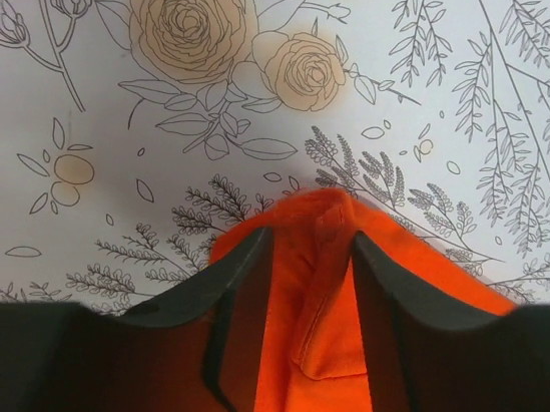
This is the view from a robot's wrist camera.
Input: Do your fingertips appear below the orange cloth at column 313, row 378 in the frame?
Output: nope
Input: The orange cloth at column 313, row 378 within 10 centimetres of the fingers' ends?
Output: yep
